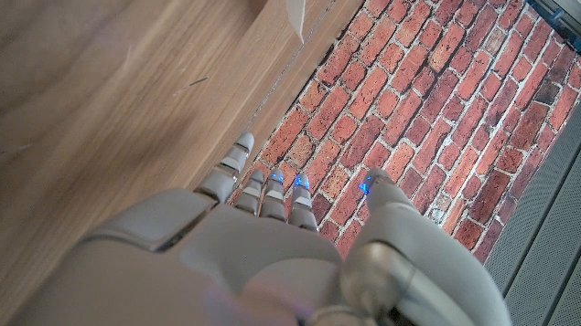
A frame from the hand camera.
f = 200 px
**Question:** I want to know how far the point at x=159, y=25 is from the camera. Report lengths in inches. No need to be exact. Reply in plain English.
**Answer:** Measured from the camera, the point at x=159, y=25 is 5 in away.

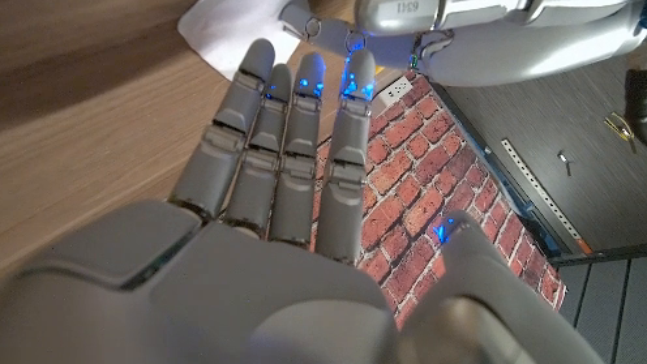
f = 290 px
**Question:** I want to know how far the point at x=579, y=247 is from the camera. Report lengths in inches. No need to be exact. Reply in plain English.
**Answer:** Measured from the camera, the point at x=579, y=247 is 73 in away.

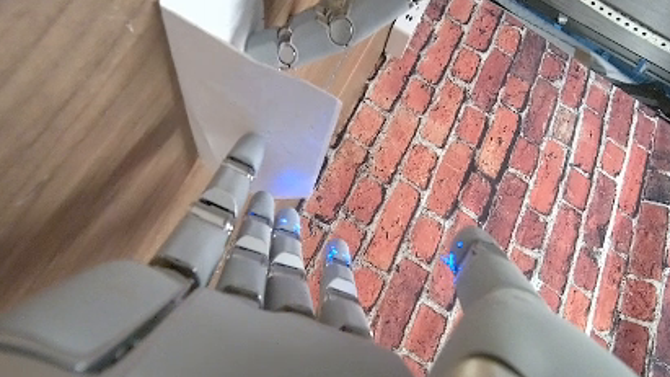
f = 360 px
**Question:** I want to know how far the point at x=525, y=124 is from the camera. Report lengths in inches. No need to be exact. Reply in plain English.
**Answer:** Measured from the camera, the point at x=525, y=124 is 34 in away.

